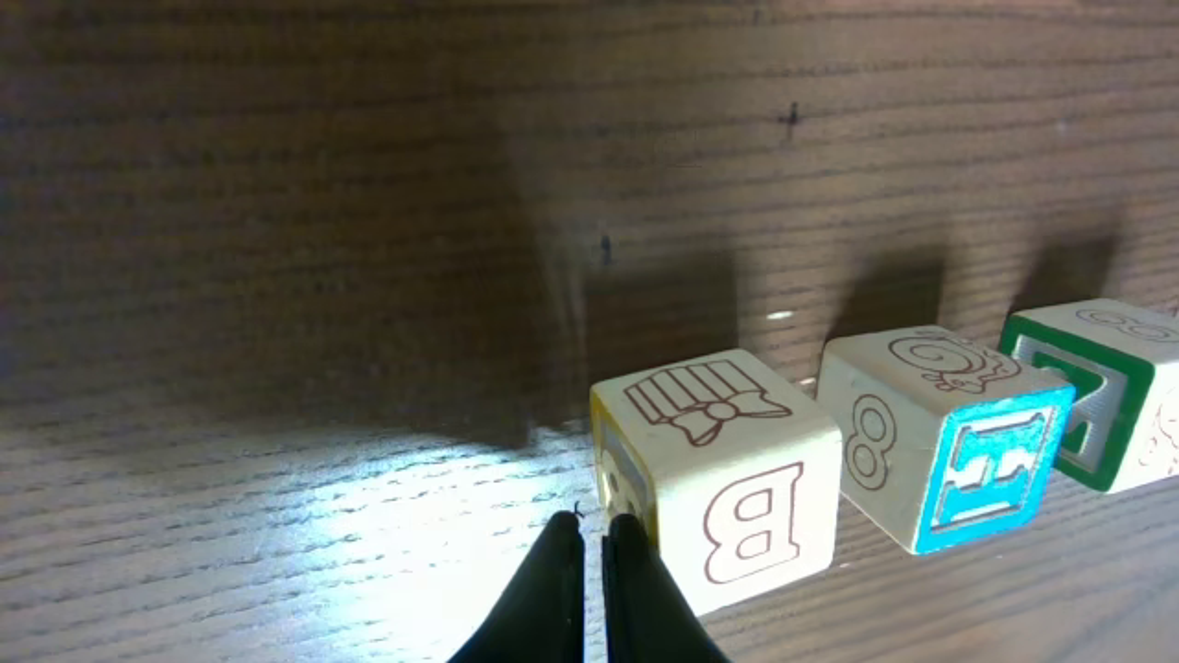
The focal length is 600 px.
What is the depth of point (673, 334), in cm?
10.9
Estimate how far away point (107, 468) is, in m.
0.09
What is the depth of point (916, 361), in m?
0.11
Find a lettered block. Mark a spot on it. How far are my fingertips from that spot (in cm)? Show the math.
Where the fingertips would meet: at (587, 544), depth ≈ 9.5 cm
Lettered block: at (719, 444), depth ≈ 8.6 cm
Forward = object depth − fingertip depth = 8.6 − 9.5 = -0.9 cm
Right of the fingertips ≈ 1.9 cm
Down from the fingertips ≈ -1.8 cm
Distance = √(forward² + right² + down²) = √((-0.9)² + 1.9² + (-1.8)²) = 2.8 cm
